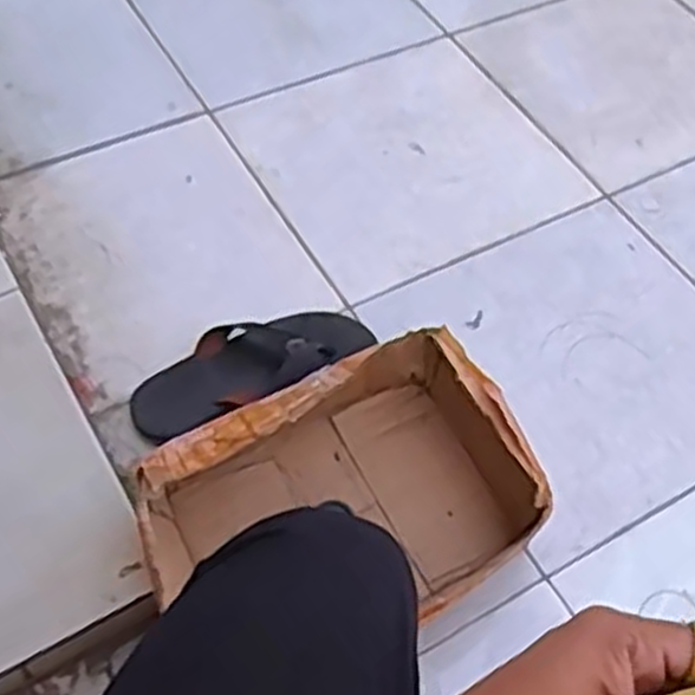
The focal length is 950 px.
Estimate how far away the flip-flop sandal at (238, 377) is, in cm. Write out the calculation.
Opposite edges: (131, 421), (356, 319)
Real size ≈ 27.4 cm
Size in the image = √((356 − 131)² + (421 − 319)²) = 247 px
Distance = focal length × real size / size in the image = 950 × 27.4 / 247 = 105.4 cm
